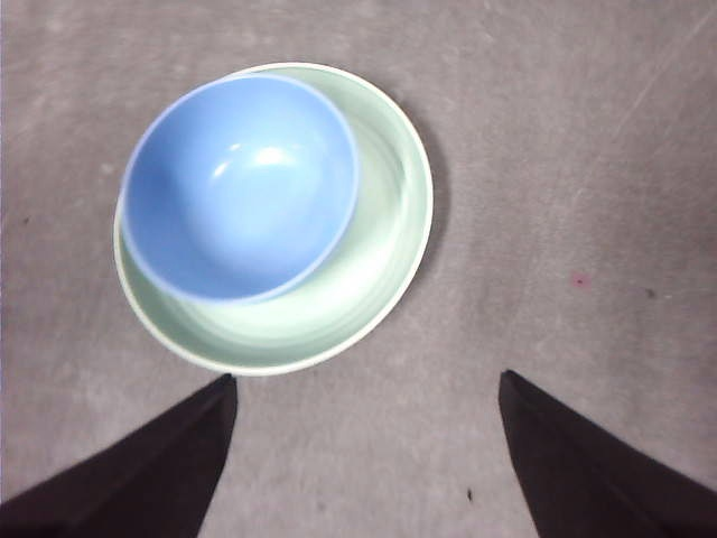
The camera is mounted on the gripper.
Prompt: Range to the plate at column 370, row 281?
1. 17.5cm
2. 30.9cm
Response: 2.

Prompt: What's the depth to the bowl at column 241, row 185?
1. 34.6cm
2. 20.8cm
Response: 1.

Prompt: how far away is the point at column 192, row 243 from the camera in this shot
1. 32.2cm
2. 18.4cm
Response: 1.

Prompt: From the viewpoint of this shot, is the point at column 254, row 271 under 60cm away?
1. No
2. Yes
Response: 2.

Prompt: What's the distance between the plate at column 370, row 281 and the bowl at column 241, row 185?
1. 20.6cm
2. 11.5cm
3. 65.8cm
4. 36.8cm
Response: 2.

Prompt: Distance, the point at column 72, row 413 to the point at column 192, row 243?
1. 13.0cm
2. 19.4cm
3. 8.7cm
Response: 1.

Prompt: The point at column 235, row 517 and the point at column 421, row 386: distance?
1. 5.0cm
2. 12.9cm
3. 8.0cm
Response: 2.

